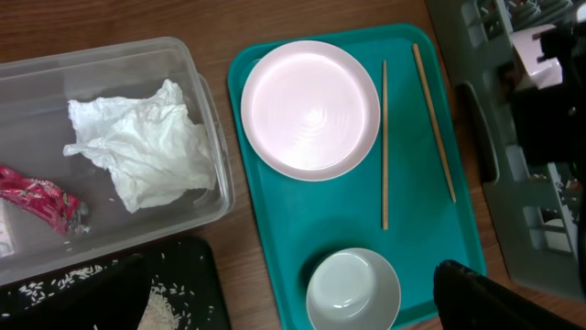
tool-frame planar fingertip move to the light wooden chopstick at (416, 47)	Right 18.3 centimeters and up 3.7 centimeters.
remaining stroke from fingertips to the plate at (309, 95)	34.0 centimeters.
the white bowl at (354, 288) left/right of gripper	Right.
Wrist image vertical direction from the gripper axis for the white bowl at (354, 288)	Down.
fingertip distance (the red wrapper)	36.8 centimeters.
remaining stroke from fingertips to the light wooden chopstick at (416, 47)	40.5 centimeters.
